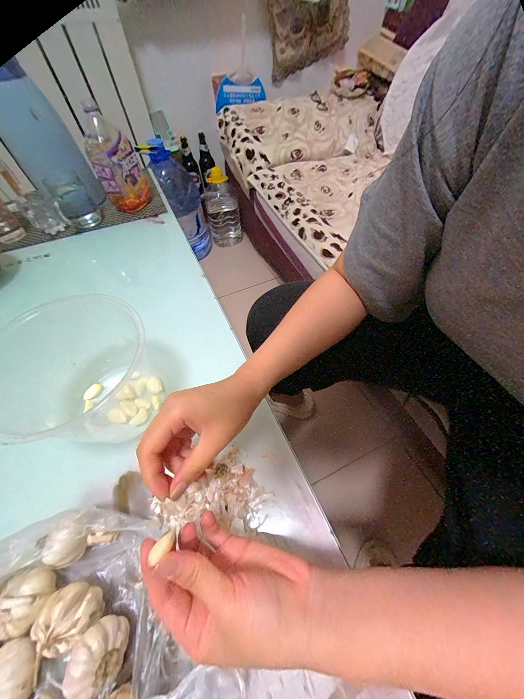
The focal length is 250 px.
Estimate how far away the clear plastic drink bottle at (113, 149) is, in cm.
56.5
